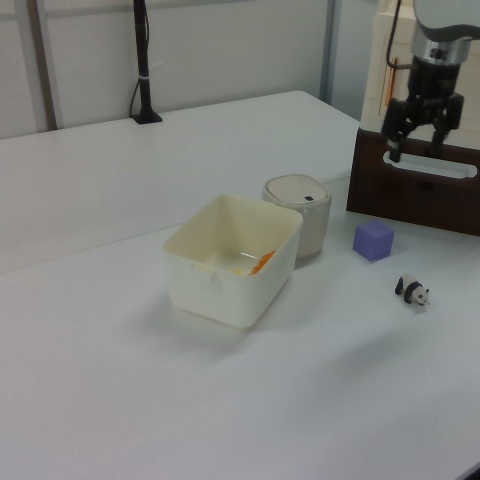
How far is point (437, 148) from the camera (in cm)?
103.8
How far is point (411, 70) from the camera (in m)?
0.94
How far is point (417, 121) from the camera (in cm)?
96.2
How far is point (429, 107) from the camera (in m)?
0.97
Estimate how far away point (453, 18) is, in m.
0.74
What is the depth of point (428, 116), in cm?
97.8
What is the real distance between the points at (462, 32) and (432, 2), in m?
0.05
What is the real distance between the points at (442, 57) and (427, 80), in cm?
4.2
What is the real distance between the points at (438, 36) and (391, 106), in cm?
18.3
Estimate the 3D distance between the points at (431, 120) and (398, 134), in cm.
6.4
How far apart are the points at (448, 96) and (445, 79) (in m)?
0.03
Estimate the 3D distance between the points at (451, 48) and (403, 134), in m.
0.15
